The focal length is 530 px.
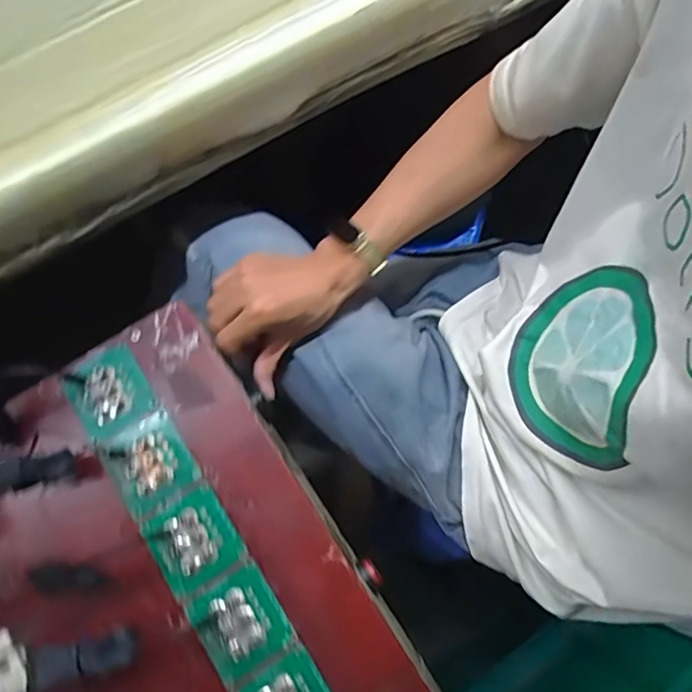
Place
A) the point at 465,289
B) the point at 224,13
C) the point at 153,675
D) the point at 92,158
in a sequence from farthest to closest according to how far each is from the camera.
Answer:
1. the point at 465,289
2. the point at 224,13
3. the point at 92,158
4. the point at 153,675

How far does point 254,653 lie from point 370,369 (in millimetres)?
246

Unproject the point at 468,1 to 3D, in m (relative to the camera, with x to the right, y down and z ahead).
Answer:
(0.113, -0.320, 0.490)

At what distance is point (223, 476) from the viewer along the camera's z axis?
1.411 ft

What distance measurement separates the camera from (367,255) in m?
0.491

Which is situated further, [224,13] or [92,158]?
[224,13]

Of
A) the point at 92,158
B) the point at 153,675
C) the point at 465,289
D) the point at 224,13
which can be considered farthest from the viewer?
the point at 465,289

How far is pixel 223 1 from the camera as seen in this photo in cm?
49.6

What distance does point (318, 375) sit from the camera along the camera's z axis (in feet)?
1.752

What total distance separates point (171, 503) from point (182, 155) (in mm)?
301

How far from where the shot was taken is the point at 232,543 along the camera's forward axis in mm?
417

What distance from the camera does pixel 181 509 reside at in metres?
0.424

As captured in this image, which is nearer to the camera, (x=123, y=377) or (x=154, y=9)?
(x=123, y=377)

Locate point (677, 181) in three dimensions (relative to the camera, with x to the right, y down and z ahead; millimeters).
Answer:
(183, -91, 292)

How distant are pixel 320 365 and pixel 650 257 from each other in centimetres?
30.0

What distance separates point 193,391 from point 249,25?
31.6 cm

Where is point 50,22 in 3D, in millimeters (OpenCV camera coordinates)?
(-288, -315, 515)

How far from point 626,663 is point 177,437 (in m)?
0.597

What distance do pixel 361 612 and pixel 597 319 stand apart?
283 millimetres

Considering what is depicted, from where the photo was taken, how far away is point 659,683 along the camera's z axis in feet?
1.850

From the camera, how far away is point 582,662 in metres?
0.693

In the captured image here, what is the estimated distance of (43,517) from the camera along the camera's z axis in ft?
1.386

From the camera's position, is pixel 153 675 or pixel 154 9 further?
pixel 154 9
